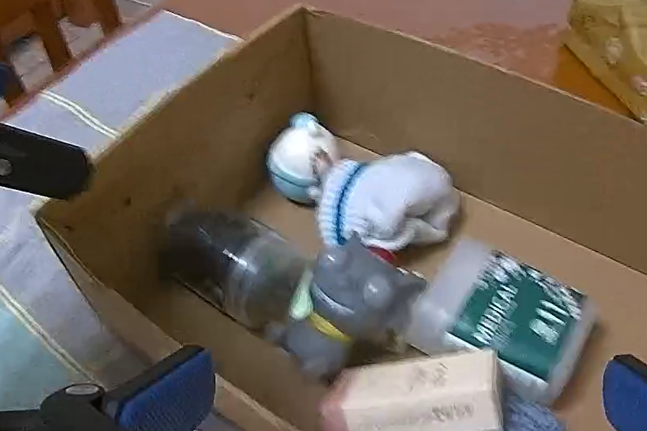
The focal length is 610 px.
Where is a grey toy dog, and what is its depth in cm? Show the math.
Pixel: (361, 298)
Opposite edges: (310, 374), (381, 258)
Span in the image = √((381 − 310)² + (374 − 258)²) = 136 px
Physical span ≈ 6.7 cm
Distance = focal length × physical span ÷ span in the image = 610 × 6.7 ÷ 136 = 30.1 cm
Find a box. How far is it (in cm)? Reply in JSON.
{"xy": [627, 213], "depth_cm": 33.7}
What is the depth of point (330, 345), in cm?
28.8
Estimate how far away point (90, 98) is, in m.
0.46
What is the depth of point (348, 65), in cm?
37.8
